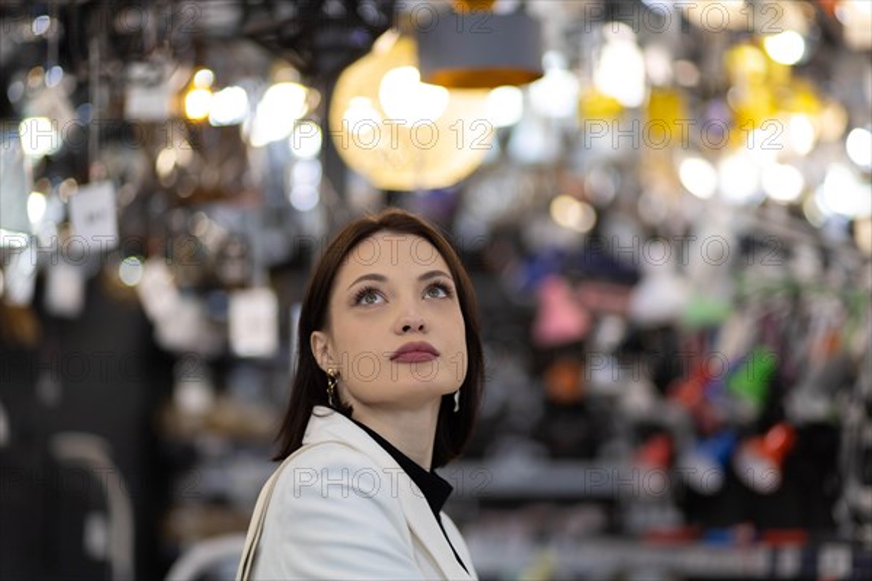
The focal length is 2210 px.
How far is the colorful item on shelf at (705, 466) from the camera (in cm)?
803.3
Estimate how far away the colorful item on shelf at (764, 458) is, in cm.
754.0
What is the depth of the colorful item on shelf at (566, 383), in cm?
1223.5
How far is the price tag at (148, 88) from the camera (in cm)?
553.3
